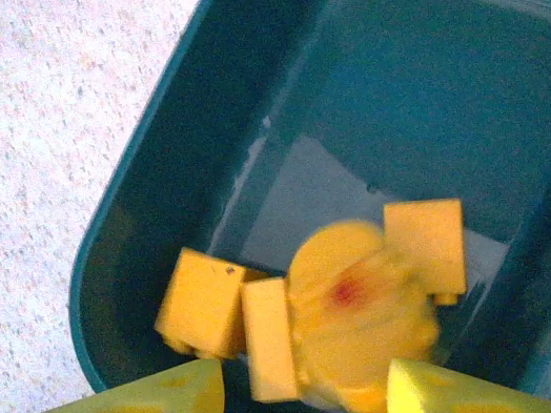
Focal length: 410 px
In the left-right direction, the dark teal tray near x=170, y=148 is displaced from the claw by 5.6 centimetres left.
The horizontal offset in the image from the tool tip to the rounded yellow brick near x=353, y=316 is 1.9 centimetres right.
In the wrist camera image, the vertical offset of the dark teal tray near x=170, y=148 from the gripper's pointing line is 2.4 centimetres up.
